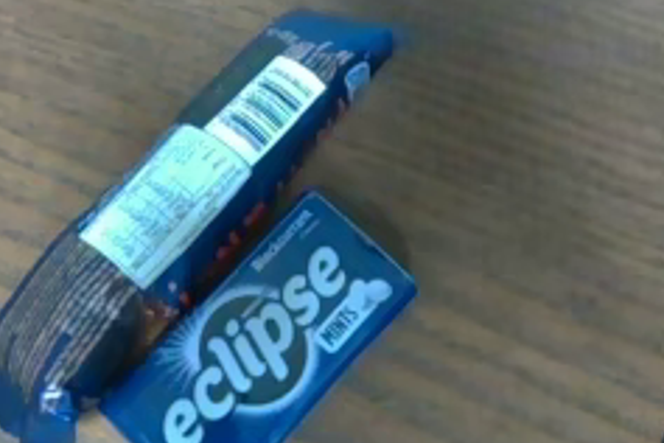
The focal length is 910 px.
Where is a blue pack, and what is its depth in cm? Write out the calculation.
Pixel: (247, 363)
Endpoints: (209, 300), (315, 403)
Span in pixels = sqrt((315 - 209)^2 + (403 - 300)^2) = 148 px
Real span ≈ 3.5 cm
Depth = focal length * real span / span in pixels = 910 * 3.5 / 148 = 21.5 cm
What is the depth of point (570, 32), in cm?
27.6
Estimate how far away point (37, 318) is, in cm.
22.0
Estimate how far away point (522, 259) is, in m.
0.252
